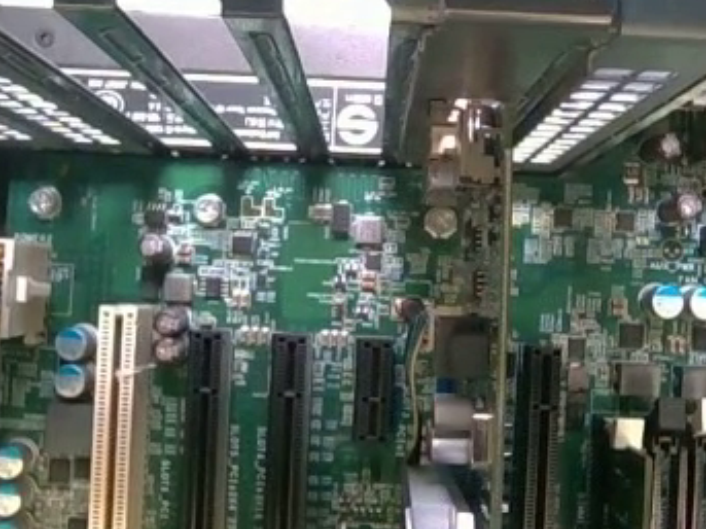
Assess if the surface at (x=616, y=404) is at a larger distance from the camera than the surface at (x=33, y=93).
=> Yes.
Q: distance between the surface at (x=348, y=143) and the surface at (x=396, y=58)?
=> Close to 7.5 cm.
What's nearer the camera in this picture, the surface at (x=457, y=108) or the surface at (x=348, y=143)?
=> Should be the surface at (x=457, y=108).
Between the surface at (x=396, y=58) and the surface at (x=560, y=163), which is at greater depth?
=> The surface at (x=560, y=163) lies farther out.
Depth to the surface at (x=287, y=367), please.
=> It's 20.1 cm away.
